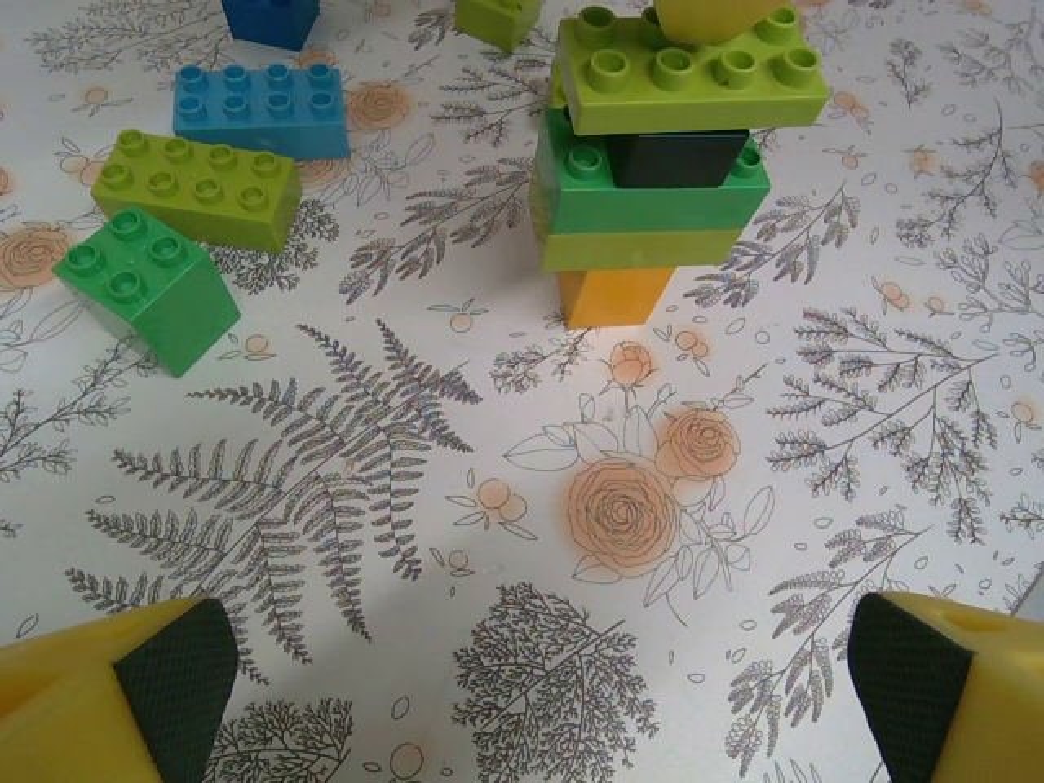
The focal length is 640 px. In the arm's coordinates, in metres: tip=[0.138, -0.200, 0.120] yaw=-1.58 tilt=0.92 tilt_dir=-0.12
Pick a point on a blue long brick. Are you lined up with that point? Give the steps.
Blue long brick: pixel (261, 106)
Spot straight below the gripper: (488, 667)
Gap right in the image ≈ -0.094 m
Gap up in the image ≈ 0.200 m
Image right, in the arm's axes = (cos(yaw), sin(yaw)) = (cos(-1.58), sin(-1.58)) = (-0.009, -1.000)
Image up, in the arm's axes = (-sin(yaw), cos(yaw)) = (1.000, -0.009)
Move = gap right × image right + gap up × image up = -0.094 × (-0.009, -1.000) + 0.200 × (1.000, -0.009) = (0.201, 0.092) m
Target = tip + move = (0.138, -0.200) + (0.201, 0.092) = (0.339, -0.108) m
Length of the move = √(0.201² + 0.092²) = 0.221 m
Lined up (within 0.02 m)? 0.221 ≥ 0.02, so no
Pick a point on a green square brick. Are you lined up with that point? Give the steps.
Green square brick: pixel (147, 286)
Spot straight below the gripper: (488, 667)
Gap right in the image ≈ -0.106 m
Gap up in the image ≈ 0.102 m
Image right, in the arm's axes = (cos(yaw), sin(yaw)) = (cos(-1.58), sin(-1.58)) = (-0.009, -1.000)
Image up, in the arm's axes = (-sin(yaw), cos(yaw)) = (1.000, -0.009)
Move = gap right × image right + gap up × image up = -0.106 × (-0.009, -1.000) + 0.102 × (1.000, -0.009) = (0.103, 0.105) m
Target = tip + move = (0.138, -0.200) + (0.103, 0.105) = (0.241, -0.095) m
Length of the move = √(0.103² + 0.105²) = 0.147 m
Lined up (within 0.02 m)? 0.147 ≥ 0.02, so no
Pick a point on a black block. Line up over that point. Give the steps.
Black block: pixel (651, 180)
Spot straight below the gripper: (488, 667)
Gap right in the image ≈ 0.037 m
Gap up in the image ≈ 0.117 m
Image right, in the arm's axes = (cos(yaw), sin(yaw)) = (cos(-1.58), sin(-1.58)) = (-0.009, -1.000)
Image up, in the arm's axes = (-sin(yaw), cos(yaw)) = (1.000, -0.009)
Move = gap right × image right + gap up × image up = 0.037 × (-0.009, -1.000) + 0.117 × (1.000, -0.009) = (0.117, -0.038) m
Target = tip + move = (0.138, -0.200) + (0.117, -0.038) = (0.255, -0.238) m
Length of the move = √(0.117² + (-0.038)²) = 0.123 m
Lined up already (within 0.02 m)? 0.123 ≥ 0.02, so no
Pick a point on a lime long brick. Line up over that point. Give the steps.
Lime long brick: pixel (196, 186)
Spot straight below the gripper: (488, 667)
Gap right in the image ≈ -0.108 m
Gap up in the image ≈ 0.155 m
Image right, in the arm's axes = (cos(yaw), sin(yaw)) = (cos(-1.58), sin(-1.58)) = (-0.009, -1.000)
Image up, in the arm's axes = (-sin(yaw), cos(yaw)) = (1.000, -0.009)
Move = gap right × image right + gap up × image up = -0.108 × (-0.009, -1.000) + 0.155 × (1.000, -0.009) = (0.156, 0.107) m
Target = tip + move = (0.138, -0.200) + (0.156, 0.107) = (0.294, -0.093) m
Length of the move = √(0.156² + 0.107²) = 0.189 m
Lined up already (within 0.02 m)? 0.189 ≥ 0.02, so no
